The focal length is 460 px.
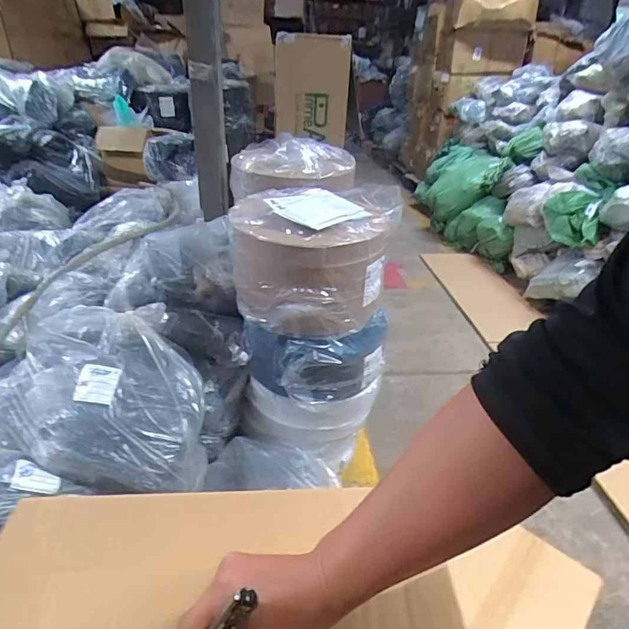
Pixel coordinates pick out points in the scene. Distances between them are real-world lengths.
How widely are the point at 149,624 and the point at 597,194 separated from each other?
2.315 metres

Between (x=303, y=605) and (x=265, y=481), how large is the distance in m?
0.668

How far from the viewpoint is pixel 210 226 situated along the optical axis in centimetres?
120.4

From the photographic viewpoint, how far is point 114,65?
6.978 feet

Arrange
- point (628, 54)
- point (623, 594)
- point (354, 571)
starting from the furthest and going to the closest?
1. point (628, 54)
2. point (623, 594)
3. point (354, 571)

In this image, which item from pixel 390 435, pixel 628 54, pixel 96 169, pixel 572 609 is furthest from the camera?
pixel 628 54

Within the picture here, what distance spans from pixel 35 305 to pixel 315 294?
0.700 metres

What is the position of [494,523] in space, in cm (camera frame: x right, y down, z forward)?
(12.7, 14.7, 32.2)

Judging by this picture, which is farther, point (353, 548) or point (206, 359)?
point (206, 359)

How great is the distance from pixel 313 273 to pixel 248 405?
0.444m

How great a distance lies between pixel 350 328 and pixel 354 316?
0.097 ft

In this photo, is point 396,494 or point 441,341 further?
point 441,341

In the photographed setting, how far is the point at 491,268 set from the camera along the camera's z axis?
8.551 ft

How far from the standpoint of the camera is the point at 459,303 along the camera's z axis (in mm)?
2284

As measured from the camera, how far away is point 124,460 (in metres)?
0.813

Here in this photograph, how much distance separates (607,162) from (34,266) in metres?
2.345

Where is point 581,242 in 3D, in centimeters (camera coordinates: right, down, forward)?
(119.0, -32.0, 203.9)

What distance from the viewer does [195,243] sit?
1134 millimetres

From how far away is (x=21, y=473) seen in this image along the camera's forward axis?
76.2 cm

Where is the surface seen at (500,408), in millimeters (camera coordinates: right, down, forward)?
(132, 67, 326)

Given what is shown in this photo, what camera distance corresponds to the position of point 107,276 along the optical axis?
3.781 ft

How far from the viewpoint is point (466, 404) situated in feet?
1.103

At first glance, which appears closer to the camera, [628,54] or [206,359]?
[206,359]
